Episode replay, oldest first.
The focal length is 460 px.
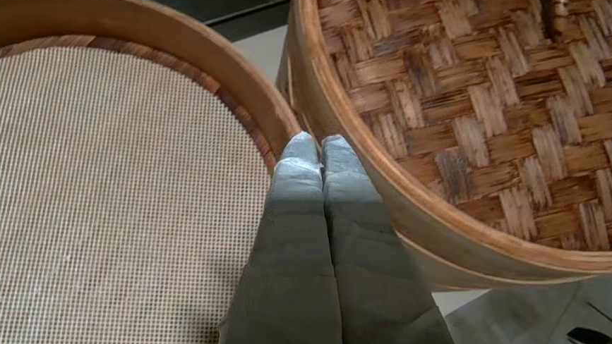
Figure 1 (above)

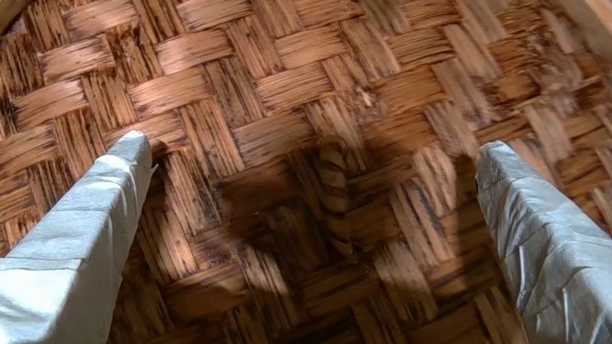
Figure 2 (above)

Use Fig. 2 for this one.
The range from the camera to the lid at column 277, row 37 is 16 cm.
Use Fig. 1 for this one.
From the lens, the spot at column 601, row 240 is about 23 cm away.
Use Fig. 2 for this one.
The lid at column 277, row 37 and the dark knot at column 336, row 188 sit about 6 cm from each other.
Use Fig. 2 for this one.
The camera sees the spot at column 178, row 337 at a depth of 13 cm.
